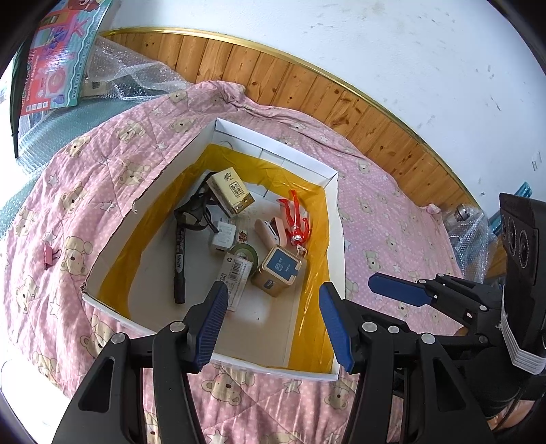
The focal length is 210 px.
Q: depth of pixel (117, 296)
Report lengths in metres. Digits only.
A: 0.170
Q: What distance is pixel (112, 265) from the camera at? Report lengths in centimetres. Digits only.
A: 14.8
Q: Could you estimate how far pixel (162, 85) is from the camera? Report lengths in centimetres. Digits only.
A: 44.7
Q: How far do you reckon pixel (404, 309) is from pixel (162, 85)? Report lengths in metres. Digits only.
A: 0.878
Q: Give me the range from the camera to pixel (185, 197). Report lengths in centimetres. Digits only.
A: 31.4
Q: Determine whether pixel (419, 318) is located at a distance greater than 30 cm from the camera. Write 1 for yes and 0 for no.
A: 1
